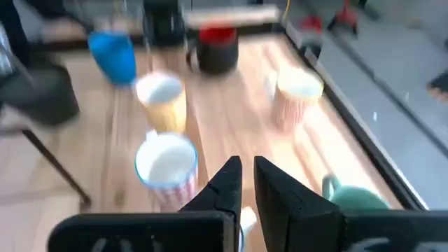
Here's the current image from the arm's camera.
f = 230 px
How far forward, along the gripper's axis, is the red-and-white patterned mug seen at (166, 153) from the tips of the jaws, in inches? 8.4 inches
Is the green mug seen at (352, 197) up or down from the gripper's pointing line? down
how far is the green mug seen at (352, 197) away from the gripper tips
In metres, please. 0.274 metres
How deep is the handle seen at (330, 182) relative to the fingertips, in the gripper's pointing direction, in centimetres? 19.1 centimetres
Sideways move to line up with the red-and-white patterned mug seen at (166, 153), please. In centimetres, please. left: 10.4 centimetres
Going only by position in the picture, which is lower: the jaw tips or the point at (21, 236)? the point at (21, 236)
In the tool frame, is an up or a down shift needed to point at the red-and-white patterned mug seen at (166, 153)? down
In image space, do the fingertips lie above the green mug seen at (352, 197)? yes
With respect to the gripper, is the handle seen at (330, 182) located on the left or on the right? right
